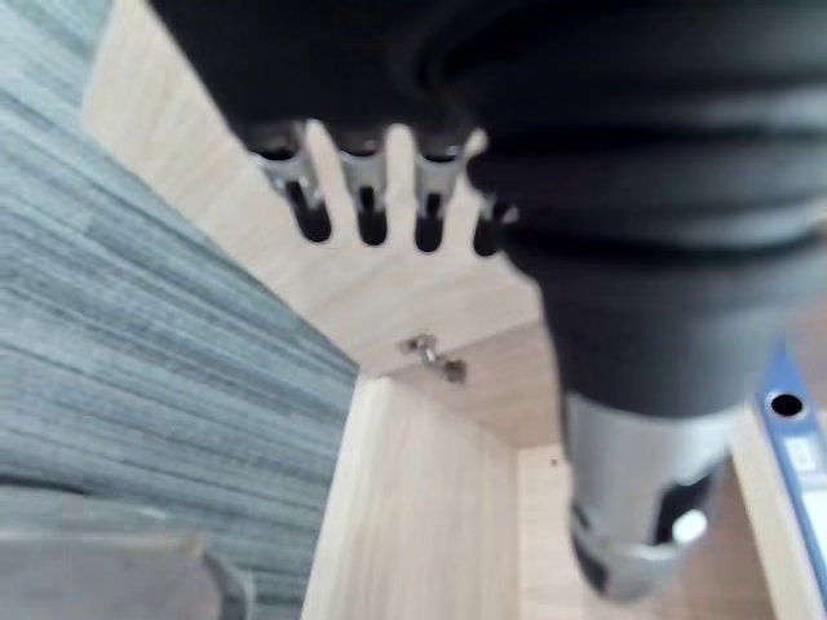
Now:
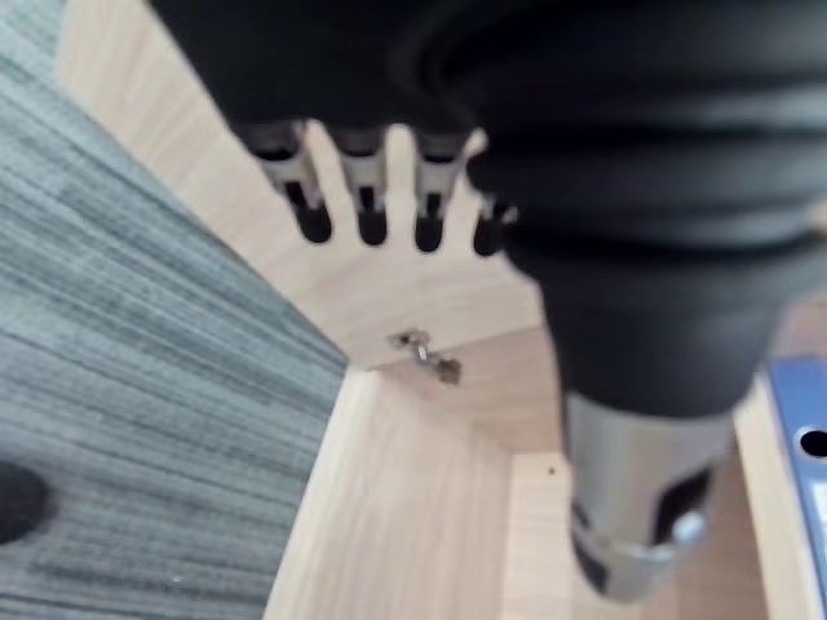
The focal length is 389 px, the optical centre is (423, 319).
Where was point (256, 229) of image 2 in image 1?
[274, 252]
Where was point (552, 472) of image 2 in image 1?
[554, 463]
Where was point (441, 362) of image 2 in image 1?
[448, 363]
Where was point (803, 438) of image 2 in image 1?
[774, 401]
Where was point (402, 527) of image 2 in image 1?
[422, 522]
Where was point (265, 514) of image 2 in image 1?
[294, 519]
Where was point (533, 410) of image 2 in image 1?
[535, 402]
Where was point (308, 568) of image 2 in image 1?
[340, 566]
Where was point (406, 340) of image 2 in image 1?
[414, 345]
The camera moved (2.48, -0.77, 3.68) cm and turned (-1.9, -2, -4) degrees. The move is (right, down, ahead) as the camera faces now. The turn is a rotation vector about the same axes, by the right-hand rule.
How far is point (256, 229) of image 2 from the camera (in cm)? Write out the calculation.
In image 1: (274, 252)
Lens distortion: small
With the camera's turn undone = (274, 252) rotated by (1.9, 2, 4) degrees = (294, 230)
Shift in x = 294 - 256 = 38 px
Pixels from centre = 294 - 423 = -129 px
Depth = (focal length * move right - pixels from centre * move ahead) / shift = (389 * 2.48 - (-129) * 3.68) / 38 = (964.72 - (-474.72)) / 38 = 1439.44 / 38 = 37.9 cm
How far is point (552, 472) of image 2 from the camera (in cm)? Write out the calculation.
In image 1: (554, 463)
Lens distortion: small
With the camera's turn undone = (554, 463) rotated by (1.9, 2, 4) degrees = (558, 459)
Shift in y = 459 - 472 = -13 px
Pixels from centre = 459 - 319 = 140 px
Depth = (focal length * move down - pixels from centre * move ahead) / shift = (389 * (-0.77) - 140 * 3.68) / (-13) = (-299.53 - 515.2) / (-13) = -814.73 / (-13) = 62.7 cm
